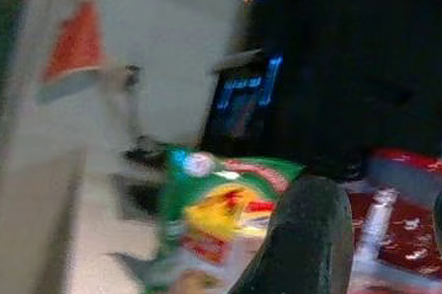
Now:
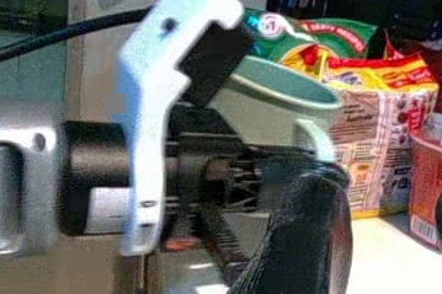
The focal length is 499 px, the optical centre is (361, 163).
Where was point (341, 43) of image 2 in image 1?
[263, 183]
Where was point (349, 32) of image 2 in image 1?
[272, 173]
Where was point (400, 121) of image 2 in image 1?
hidden
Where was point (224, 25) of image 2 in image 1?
moved
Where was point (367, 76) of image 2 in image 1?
hidden
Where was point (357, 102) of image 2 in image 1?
hidden
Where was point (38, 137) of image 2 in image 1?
out of view
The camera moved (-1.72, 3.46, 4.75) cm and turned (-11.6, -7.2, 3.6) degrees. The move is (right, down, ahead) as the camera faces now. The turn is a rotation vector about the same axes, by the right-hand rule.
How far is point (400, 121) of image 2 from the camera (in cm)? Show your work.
In image 1: hidden, so can't triangulate
Depth by eye: about 43.7 cm
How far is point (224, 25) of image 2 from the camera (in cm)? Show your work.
In image 1: it moved, so can't triangulate
Depth by eye: about 18.3 cm
